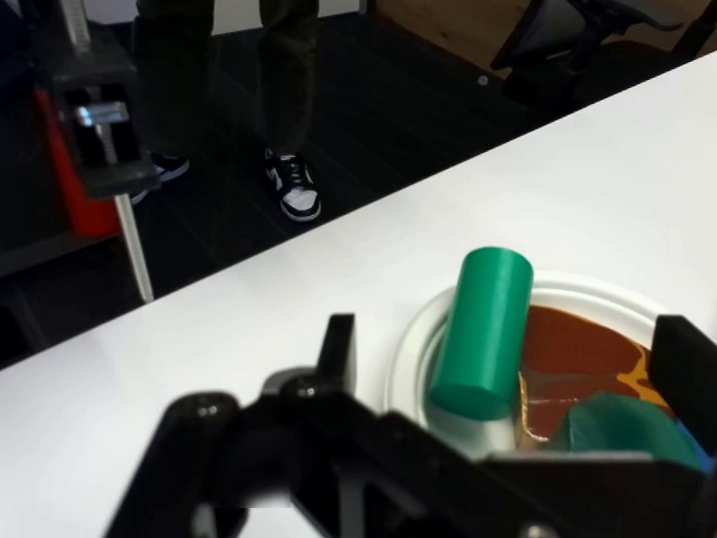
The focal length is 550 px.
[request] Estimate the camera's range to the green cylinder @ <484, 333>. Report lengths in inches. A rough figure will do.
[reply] 8
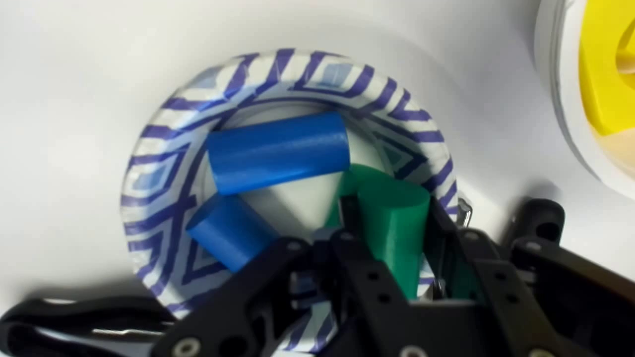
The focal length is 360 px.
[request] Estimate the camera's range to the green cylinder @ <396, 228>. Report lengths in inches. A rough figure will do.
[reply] 6
